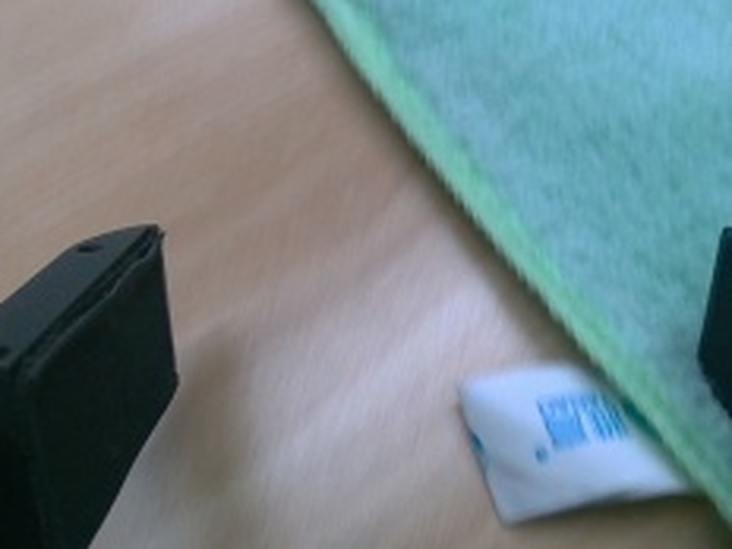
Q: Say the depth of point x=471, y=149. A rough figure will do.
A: Roughly 11 centimeters.
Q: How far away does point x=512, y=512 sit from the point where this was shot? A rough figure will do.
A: Looks like 10 centimeters.
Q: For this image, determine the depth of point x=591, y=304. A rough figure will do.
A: The depth is 10 centimeters.
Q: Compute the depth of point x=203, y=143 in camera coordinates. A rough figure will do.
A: 13 centimeters from the camera.
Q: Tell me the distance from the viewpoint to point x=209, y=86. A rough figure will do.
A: That's 14 centimeters.
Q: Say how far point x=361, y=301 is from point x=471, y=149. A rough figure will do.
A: Best guess: 3 centimeters.
